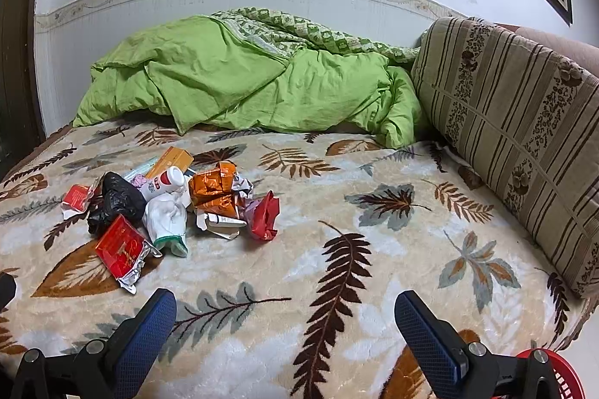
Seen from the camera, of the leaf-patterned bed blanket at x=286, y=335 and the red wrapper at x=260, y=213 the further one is the red wrapper.
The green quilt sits 62.0 cm from the camera.
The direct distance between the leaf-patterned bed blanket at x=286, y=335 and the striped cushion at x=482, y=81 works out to 63.8 cm.
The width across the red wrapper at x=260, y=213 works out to 3.8 cm.
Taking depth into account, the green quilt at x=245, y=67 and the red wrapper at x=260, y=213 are 51.7 cm apart.
